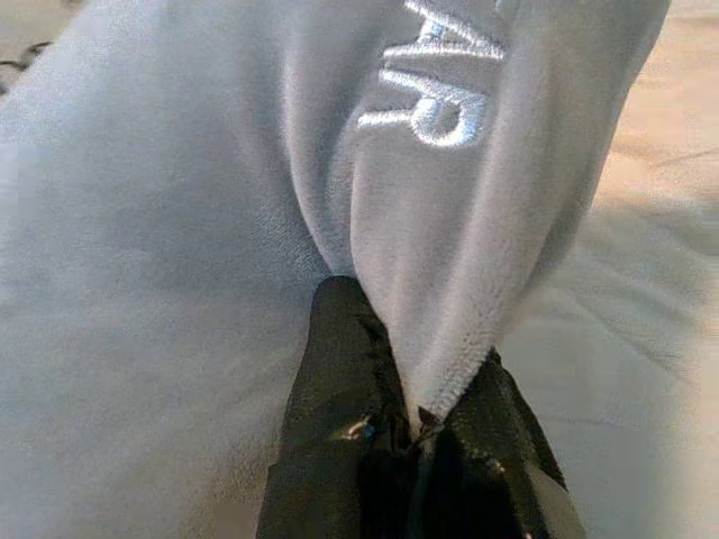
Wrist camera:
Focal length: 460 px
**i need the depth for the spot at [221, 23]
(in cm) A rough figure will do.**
Maybe 10 cm.

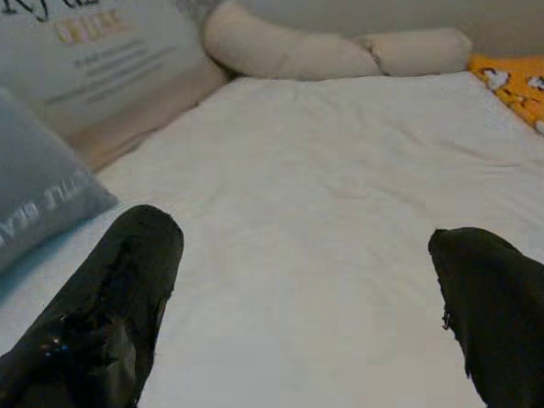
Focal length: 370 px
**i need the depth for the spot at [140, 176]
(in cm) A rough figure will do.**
Maybe 63 cm.

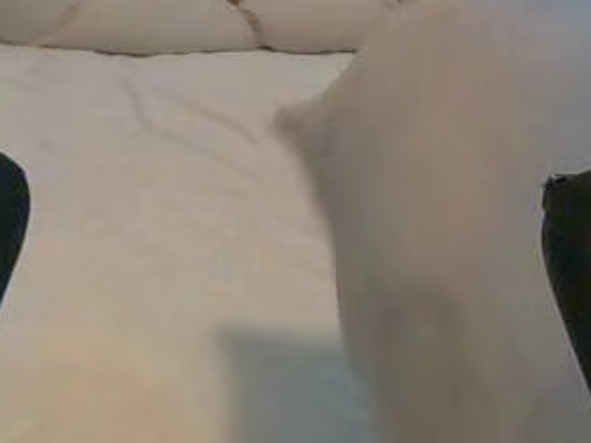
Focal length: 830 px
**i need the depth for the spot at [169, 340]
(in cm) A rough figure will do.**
Maybe 59 cm.

